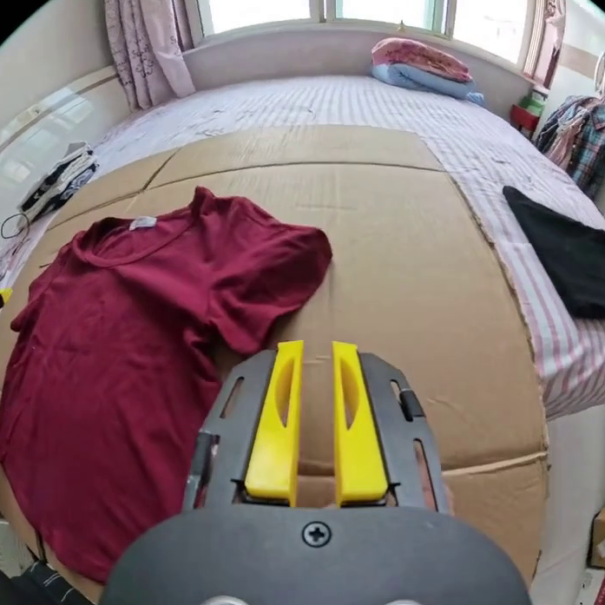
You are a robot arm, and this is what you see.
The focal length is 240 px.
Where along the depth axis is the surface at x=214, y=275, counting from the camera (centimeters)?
Roughly 27.7 cm from the viewpoint.
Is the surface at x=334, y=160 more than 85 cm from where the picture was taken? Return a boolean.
False
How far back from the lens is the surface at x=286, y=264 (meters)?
0.261 m, roughly.
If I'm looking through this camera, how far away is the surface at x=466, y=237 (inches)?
It's roughly 11.8 in from the lens.
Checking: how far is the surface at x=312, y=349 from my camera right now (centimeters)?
The surface at x=312, y=349 sits about 22.9 cm away.
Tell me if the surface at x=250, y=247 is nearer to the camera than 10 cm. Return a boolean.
False
